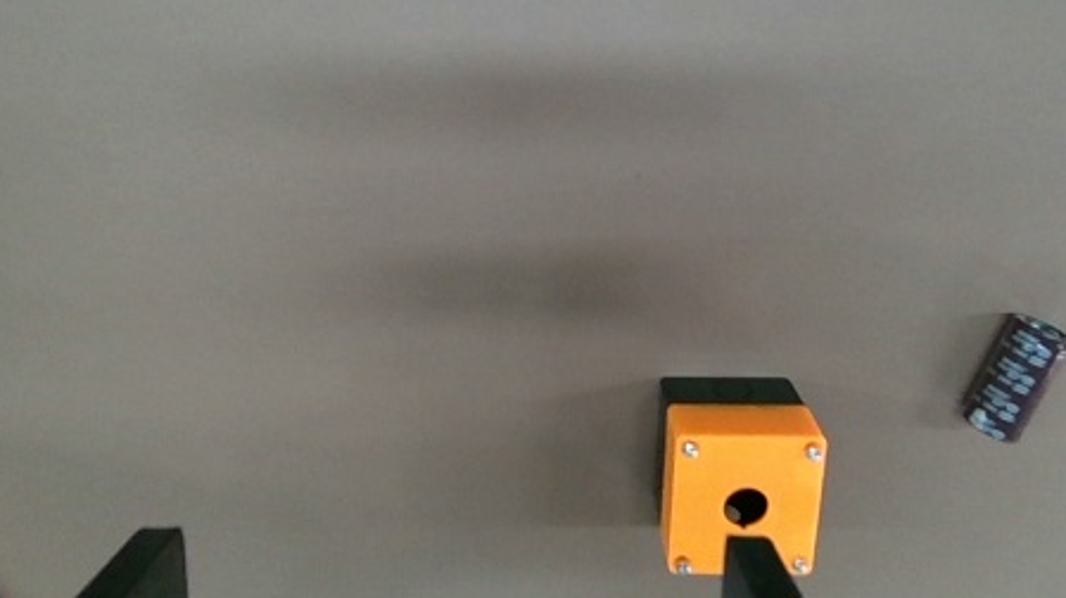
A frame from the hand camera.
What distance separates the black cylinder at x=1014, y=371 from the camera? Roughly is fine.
46 centimetres.
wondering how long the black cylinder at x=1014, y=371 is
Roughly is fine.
7 centimetres.
